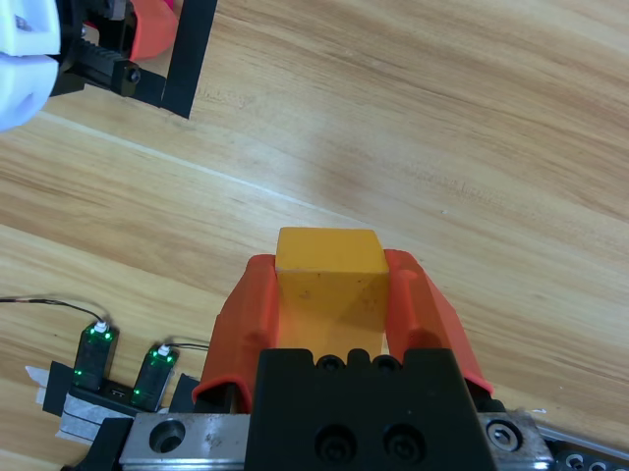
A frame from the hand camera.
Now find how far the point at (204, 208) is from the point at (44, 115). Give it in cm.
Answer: approx 12.3 cm
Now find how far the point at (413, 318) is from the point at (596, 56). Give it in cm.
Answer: approx 24.1 cm
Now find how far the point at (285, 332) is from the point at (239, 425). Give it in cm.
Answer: approx 6.6 cm
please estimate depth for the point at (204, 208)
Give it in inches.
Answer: That's 10.9 in.
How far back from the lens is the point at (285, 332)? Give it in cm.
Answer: Looks like 14.2 cm.
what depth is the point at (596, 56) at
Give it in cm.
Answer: About 23.6 cm.
